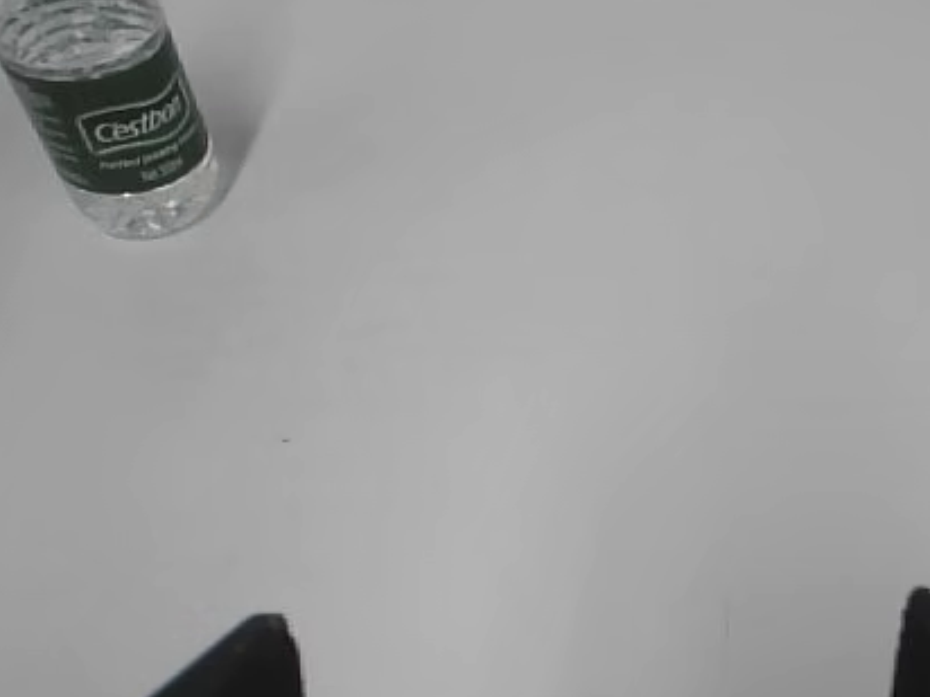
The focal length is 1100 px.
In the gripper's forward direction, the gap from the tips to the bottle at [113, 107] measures 32.3 centimeters.
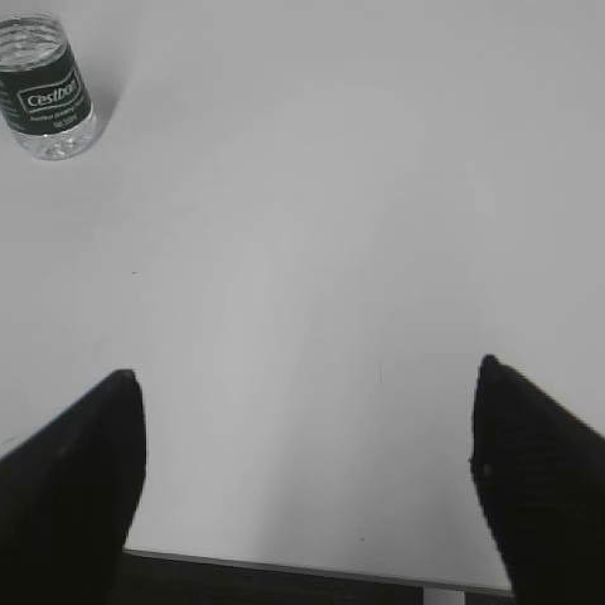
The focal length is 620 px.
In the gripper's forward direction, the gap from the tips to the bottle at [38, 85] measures 32.3 centimeters.
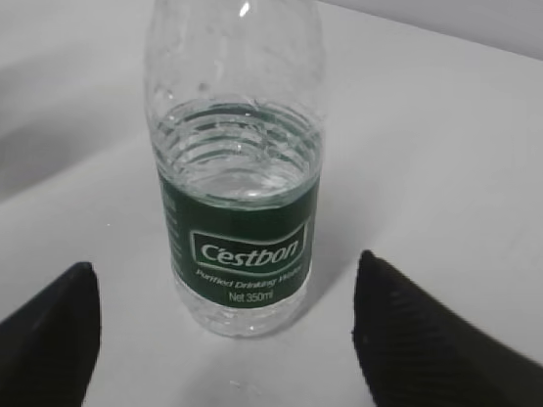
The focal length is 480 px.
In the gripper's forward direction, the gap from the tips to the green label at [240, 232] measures 3.7 centimeters.
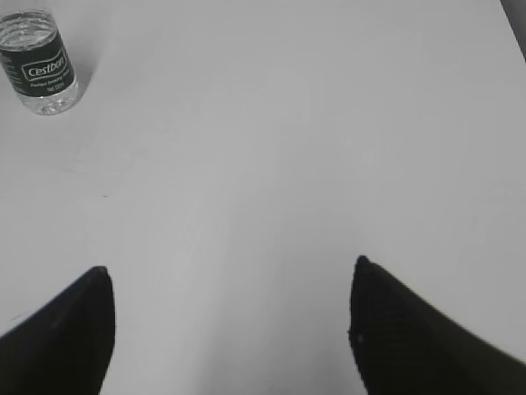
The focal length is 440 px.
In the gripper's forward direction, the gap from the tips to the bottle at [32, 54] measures 31.9 centimeters.
